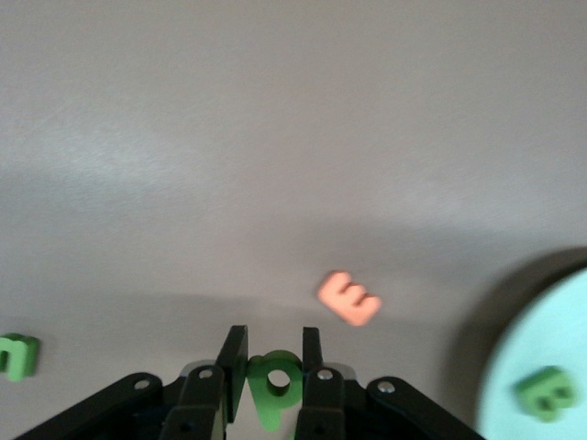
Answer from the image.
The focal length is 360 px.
Q: Could you tell me how far apart the spot at (82, 280) and the spot at (204, 125) really are? I need it in millimetres. Answer in JSON.
A: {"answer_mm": 115}
Q: In this picture, how far from the camera is the spot at (82, 280)? I need it in millimetres. Answer in JSON.
A: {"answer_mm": 204}
Q: the depth at the spot at (229, 385)? I need it in millimetres. Answer in JSON.
A: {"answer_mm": 126}
